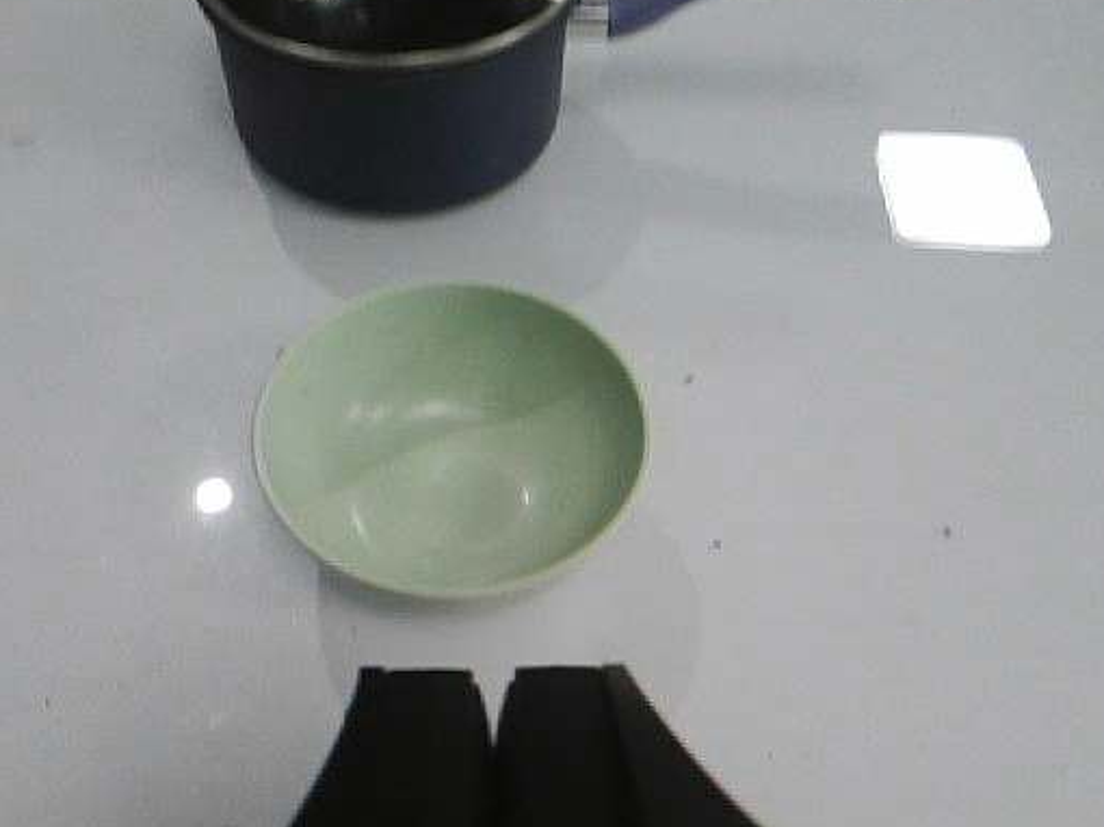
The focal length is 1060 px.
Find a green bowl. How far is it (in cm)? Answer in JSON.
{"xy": [449, 431], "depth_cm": 42.3}
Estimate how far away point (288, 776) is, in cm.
35.7
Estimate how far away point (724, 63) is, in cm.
58.0
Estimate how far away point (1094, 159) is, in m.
0.541
